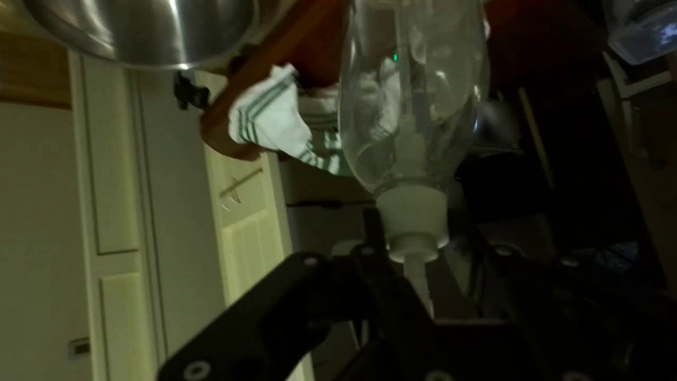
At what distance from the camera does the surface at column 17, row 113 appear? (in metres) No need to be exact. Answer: It's roughly 2.13 metres from the lens.
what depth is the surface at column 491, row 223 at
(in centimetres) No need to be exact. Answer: Somewhere near 350 centimetres.
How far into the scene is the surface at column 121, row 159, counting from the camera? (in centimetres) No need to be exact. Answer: I'd say 160 centimetres.
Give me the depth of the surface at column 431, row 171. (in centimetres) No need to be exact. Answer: It's roughly 16 centimetres from the lens.
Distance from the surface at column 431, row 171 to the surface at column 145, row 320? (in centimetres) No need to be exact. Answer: Around 160 centimetres.
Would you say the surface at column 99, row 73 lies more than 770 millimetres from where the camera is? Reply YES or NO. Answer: YES
